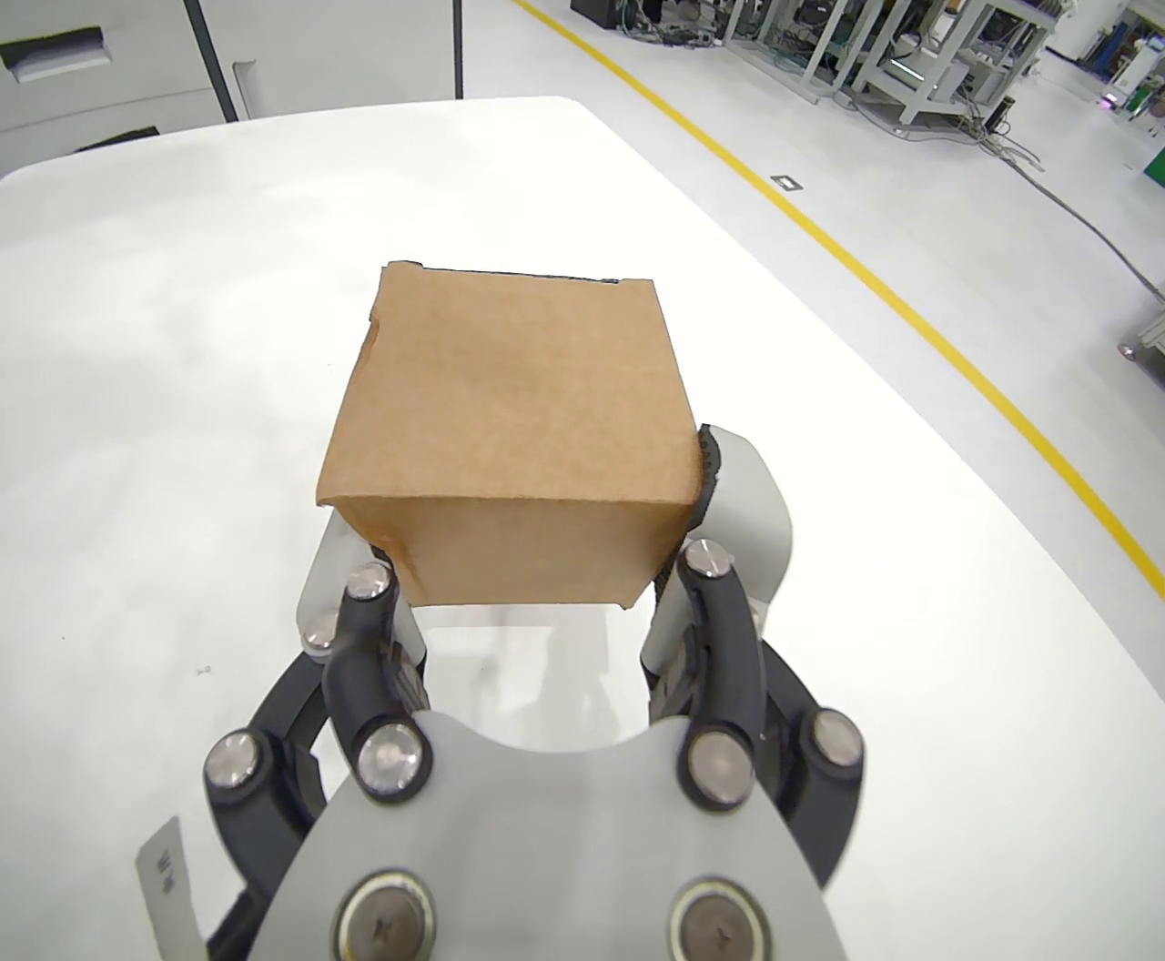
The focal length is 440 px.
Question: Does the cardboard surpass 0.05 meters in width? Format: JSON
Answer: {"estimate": true}

